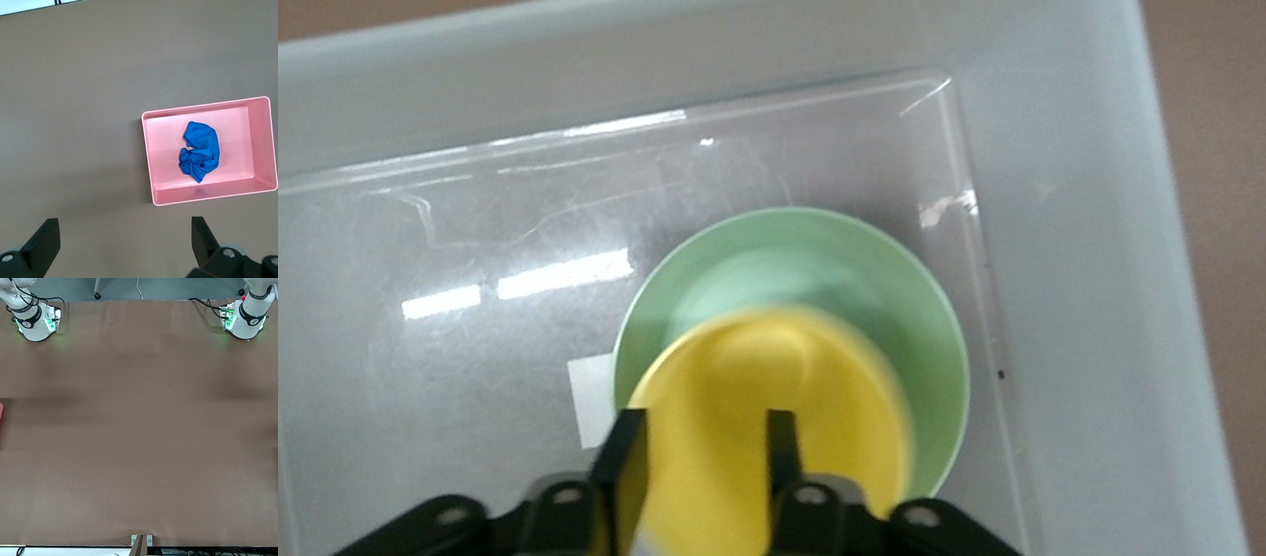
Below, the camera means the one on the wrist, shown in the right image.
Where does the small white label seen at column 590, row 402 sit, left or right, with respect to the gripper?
left
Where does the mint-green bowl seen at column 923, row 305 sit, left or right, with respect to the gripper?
right
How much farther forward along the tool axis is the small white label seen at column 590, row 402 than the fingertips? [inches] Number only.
3.6
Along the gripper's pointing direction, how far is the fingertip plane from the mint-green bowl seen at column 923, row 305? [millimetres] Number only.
63
